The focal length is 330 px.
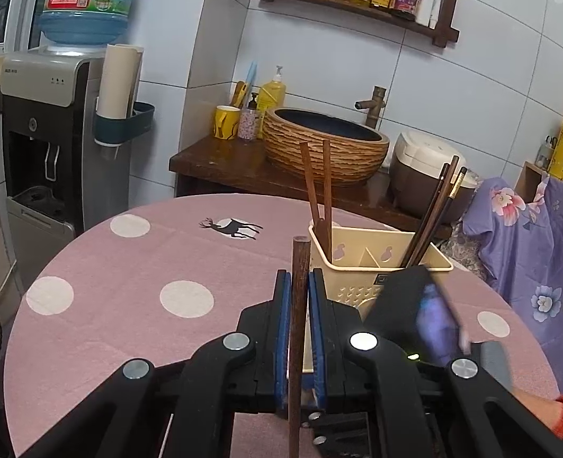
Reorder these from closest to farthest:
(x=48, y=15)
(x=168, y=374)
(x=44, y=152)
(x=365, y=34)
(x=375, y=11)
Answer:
(x=168, y=374)
(x=48, y=15)
(x=44, y=152)
(x=375, y=11)
(x=365, y=34)

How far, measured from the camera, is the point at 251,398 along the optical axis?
6.9 centimetres

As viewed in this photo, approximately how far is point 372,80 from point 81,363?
1.19m

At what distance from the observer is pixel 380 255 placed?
351 millimetres

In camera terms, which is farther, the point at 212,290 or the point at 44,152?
the point at 44,152

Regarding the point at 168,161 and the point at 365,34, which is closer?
the point at 168,161

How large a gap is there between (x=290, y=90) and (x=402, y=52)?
45.2cm

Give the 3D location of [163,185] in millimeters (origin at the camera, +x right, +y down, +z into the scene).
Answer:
(-365, -127, 949)

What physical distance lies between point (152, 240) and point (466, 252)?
802 mm

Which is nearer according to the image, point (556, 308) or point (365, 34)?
point (556, 308)

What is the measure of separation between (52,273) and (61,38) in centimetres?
60.1

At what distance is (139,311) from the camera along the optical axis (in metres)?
0.36

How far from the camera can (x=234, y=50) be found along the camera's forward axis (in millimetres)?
1055

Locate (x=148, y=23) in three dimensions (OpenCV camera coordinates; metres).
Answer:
(-0.389, -0.564, 0.723)

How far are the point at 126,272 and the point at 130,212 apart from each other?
0.551 ft

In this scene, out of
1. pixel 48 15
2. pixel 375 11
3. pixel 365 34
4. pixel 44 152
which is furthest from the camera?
pixel 365 34

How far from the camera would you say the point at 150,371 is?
71 millimetres

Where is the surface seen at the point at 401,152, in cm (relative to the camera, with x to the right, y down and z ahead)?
(31.3, -19.6, 78.7)

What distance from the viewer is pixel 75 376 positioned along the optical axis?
25.8 cm

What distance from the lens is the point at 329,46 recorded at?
104.3cm

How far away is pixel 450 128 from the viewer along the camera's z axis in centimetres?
110.8

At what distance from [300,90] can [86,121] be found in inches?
30.74

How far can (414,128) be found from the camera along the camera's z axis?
1133mm
